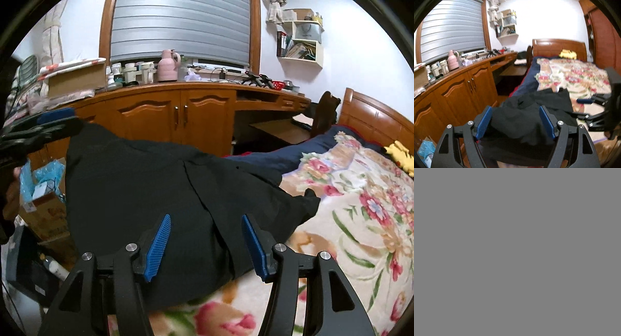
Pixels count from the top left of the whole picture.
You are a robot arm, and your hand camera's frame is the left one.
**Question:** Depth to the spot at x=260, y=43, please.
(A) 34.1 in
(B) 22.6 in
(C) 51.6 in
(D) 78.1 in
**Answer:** C

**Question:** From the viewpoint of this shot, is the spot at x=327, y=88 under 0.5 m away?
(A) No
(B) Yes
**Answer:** A

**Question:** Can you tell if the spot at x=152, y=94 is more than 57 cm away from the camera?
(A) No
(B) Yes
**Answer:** B

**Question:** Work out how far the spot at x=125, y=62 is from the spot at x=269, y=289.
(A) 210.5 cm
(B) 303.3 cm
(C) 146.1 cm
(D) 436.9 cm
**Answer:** C

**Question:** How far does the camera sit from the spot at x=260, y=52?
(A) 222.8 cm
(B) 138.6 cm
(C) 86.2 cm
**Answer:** B

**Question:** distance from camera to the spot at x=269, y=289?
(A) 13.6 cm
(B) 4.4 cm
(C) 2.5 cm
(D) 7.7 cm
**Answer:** A

